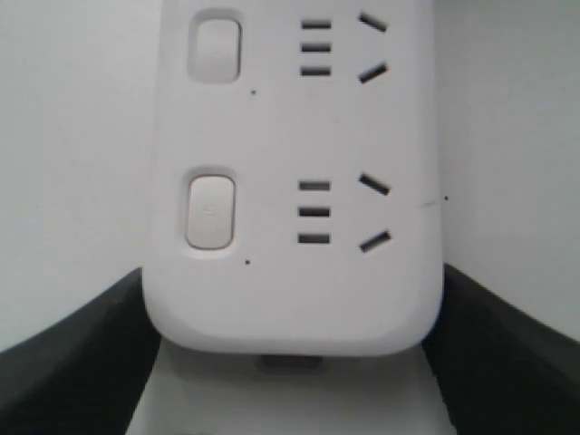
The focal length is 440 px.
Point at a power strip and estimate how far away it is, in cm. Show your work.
Pixel: (296, 221)
Endpoints: (152, 177), (437, 177)
Size in pixels = 437 − 152 = 285 px
Actual size ≈ 6.6 cm
Distance = focal length × actual size / size in pixels = 440 × 6.6 / 285 = 10.2 cm
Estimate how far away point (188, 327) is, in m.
0.097
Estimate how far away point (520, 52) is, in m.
0.140
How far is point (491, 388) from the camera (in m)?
0.089
